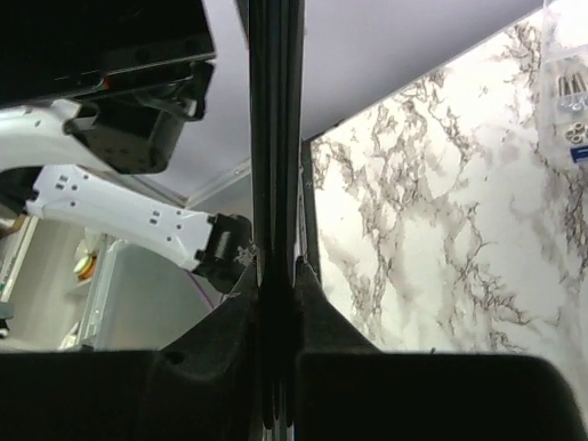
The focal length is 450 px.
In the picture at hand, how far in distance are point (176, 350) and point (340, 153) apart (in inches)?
25.21

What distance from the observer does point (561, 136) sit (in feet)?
1.565

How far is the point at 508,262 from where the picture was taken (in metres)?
0.455

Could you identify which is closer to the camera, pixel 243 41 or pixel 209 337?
pixel 209 337

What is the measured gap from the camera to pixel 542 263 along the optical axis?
433mm

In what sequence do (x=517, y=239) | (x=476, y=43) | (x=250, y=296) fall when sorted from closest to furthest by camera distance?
1. (x=250, y=296)
2. (x=517, y=239)
3. (x=476, y=43)

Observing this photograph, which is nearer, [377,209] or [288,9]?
[288,9]

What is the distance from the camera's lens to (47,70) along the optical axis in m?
0.170

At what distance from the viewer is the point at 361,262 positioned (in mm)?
575

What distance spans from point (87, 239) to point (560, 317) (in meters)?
2.555

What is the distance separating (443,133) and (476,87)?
0.252 ft

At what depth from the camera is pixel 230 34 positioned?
0.648 meters

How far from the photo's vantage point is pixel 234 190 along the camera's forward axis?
833 mm

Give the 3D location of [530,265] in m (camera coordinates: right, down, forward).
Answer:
(0.235, 0.045, 0.440)

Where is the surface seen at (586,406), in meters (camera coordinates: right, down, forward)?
(0.239, 0.152, 0.361)

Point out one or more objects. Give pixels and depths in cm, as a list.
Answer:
- shaft [274,106]: 8.5 cm

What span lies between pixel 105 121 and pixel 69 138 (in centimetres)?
5.6

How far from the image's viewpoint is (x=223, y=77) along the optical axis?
70.8cm
